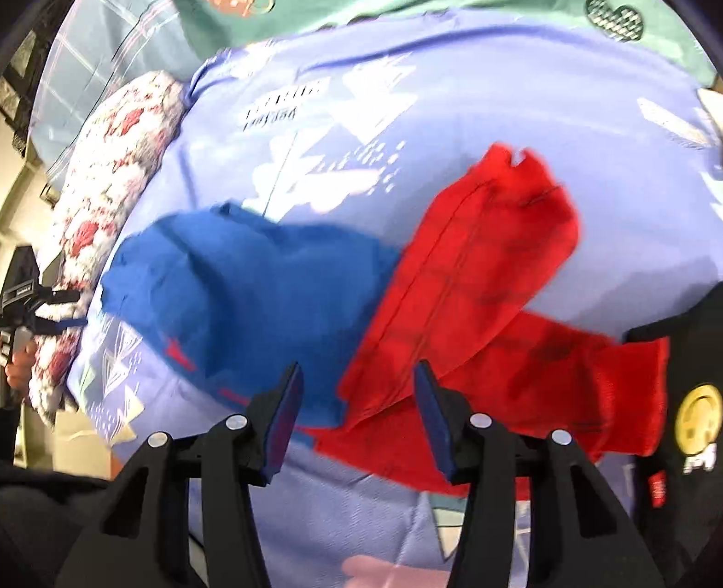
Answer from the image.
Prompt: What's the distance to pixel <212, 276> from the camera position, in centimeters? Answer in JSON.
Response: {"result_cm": 23.1}

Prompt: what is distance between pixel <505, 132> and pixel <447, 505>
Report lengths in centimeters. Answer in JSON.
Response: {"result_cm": 32.3}

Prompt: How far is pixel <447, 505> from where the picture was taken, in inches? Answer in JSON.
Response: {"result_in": 5.4}

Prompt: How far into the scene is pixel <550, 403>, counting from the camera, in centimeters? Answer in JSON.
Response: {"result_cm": 14.4}

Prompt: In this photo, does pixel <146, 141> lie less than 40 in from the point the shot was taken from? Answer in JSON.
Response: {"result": true}

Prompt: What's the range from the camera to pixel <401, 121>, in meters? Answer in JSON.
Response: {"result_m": 0.271}

